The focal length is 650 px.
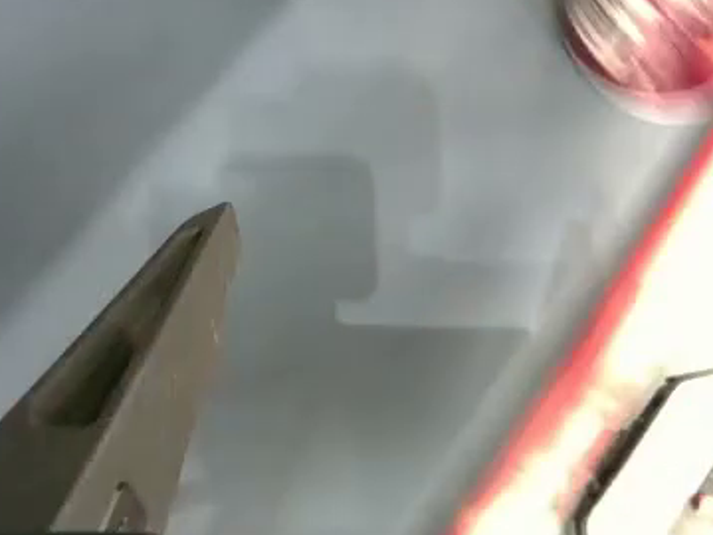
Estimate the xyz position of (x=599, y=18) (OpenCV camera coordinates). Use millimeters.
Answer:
(74, -76, 186)

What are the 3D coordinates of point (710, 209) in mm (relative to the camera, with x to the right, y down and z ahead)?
(118, -19, 200)

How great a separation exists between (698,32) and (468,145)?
0.248 ft

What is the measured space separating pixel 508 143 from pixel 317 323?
8.4cm

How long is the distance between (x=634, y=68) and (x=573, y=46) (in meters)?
0.024

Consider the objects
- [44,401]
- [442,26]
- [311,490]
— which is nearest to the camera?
[44,401]

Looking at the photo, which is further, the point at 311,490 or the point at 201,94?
the point at 201,94

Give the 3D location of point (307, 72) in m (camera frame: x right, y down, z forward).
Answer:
(-0.016, -0.067, 0.224)

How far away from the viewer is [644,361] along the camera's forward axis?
0.656 feet

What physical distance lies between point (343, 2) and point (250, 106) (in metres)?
0.050

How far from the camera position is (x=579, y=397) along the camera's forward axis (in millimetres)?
182

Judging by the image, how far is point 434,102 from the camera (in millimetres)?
214

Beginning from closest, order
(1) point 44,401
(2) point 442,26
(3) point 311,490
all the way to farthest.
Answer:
(1) point 44,401 → (3) point 311,490 → (2) point 442,26

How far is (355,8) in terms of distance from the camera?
22.8cm

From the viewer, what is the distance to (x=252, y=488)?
0.189m

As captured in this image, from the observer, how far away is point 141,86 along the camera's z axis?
231mm

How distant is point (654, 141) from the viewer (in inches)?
7.81

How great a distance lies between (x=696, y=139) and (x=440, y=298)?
0.099 metres

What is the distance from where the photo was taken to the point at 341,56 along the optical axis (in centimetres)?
22.3

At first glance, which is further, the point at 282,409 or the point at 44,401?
the point at 282,409

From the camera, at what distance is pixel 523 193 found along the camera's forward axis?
0.200 m

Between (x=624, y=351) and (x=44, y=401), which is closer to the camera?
(x=44, y=401)

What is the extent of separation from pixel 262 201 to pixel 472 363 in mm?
85
